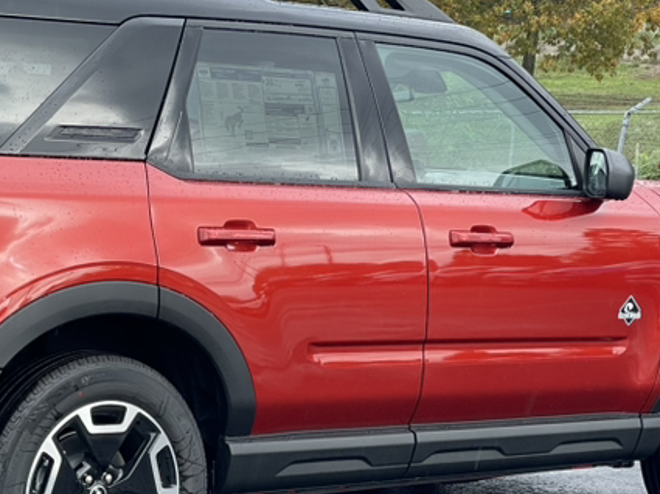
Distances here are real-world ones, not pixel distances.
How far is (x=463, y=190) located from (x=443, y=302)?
0.43 metres

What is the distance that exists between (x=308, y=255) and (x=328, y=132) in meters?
0.48

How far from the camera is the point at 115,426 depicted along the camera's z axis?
534cm

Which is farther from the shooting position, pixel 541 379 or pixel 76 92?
pixel 541 379

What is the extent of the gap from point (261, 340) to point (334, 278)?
13.1 inches

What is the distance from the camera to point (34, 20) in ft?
17.3

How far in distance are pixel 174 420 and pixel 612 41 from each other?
55.7 meters

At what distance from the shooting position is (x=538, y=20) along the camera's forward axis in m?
59.3

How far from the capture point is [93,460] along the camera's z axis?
5.34 m

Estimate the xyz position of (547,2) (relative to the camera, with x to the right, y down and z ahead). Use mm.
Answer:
(7158, -8093, 60237)

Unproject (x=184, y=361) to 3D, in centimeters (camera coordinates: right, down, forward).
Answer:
(-46, 36, 564)

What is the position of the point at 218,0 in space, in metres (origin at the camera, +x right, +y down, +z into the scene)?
(-0.36, -0.79, 5.74)

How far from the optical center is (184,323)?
5391mm

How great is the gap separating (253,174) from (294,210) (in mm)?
171

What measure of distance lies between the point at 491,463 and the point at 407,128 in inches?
47.5

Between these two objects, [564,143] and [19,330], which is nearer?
[19,330]

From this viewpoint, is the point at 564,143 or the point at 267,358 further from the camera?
the point at 564,143

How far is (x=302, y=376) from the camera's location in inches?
224

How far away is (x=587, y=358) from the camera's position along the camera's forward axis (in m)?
6.47

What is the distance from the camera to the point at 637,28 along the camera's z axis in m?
60.1

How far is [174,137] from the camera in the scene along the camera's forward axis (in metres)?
5.52
